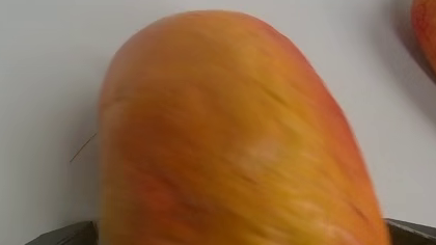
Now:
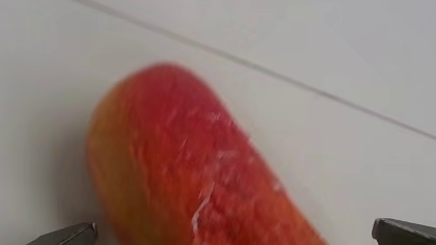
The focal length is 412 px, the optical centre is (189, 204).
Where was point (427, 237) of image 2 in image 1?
on the gripper
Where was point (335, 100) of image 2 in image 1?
out of view
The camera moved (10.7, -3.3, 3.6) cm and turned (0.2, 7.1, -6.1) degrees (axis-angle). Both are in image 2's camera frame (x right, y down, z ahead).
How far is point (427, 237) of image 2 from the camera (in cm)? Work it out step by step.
In image 1: it moves with the camera, so can't triangulate
Estimated depth ≈ 8.0 cm
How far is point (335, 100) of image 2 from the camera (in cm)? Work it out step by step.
In image 1: out of view, so can't triangulate
Estimated depth ≈ 16.6 cm
